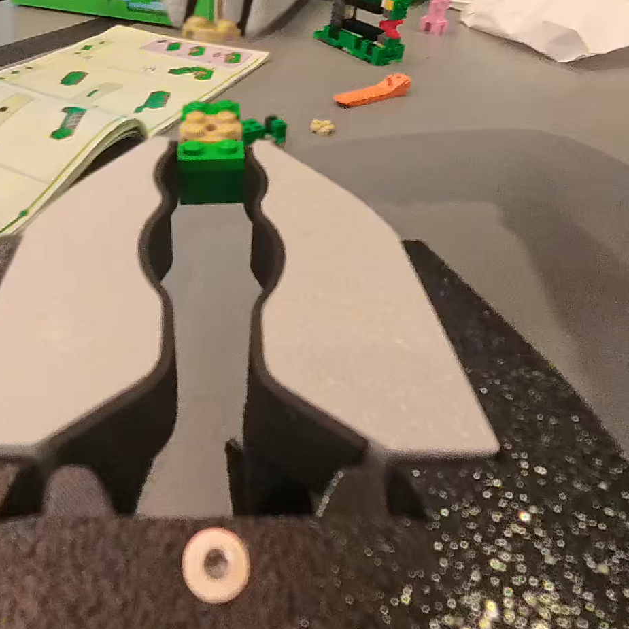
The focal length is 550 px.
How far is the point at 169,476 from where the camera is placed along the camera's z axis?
0.607 ft

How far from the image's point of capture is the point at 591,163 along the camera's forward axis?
0.381 meters

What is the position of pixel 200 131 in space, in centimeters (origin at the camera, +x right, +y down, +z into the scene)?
(-2.8, -4.5, 12.6)

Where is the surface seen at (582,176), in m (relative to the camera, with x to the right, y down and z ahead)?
(0.162, -0.092, 0.368)

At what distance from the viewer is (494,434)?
75 millimetres

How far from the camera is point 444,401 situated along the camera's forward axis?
0.077 metres

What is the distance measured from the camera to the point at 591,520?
70 millimetres

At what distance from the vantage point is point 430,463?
72 millimetres

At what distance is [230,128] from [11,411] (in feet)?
0.284

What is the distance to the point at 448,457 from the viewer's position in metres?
0.073

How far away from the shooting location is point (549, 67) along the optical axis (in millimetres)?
523

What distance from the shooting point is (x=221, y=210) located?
290 millimetres

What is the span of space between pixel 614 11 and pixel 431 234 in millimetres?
412

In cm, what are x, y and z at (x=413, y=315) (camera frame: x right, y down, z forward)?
(1.3, -0.1, 8.7)
